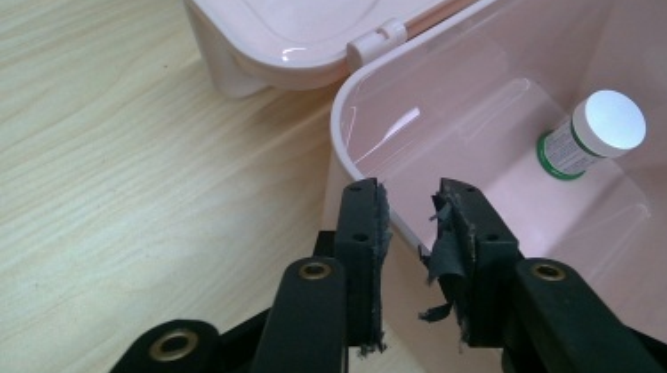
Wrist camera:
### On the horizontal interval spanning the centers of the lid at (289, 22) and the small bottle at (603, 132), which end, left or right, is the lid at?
Left.

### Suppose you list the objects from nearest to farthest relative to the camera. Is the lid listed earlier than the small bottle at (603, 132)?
Yes.

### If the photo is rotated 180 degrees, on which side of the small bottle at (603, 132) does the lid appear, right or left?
Right.

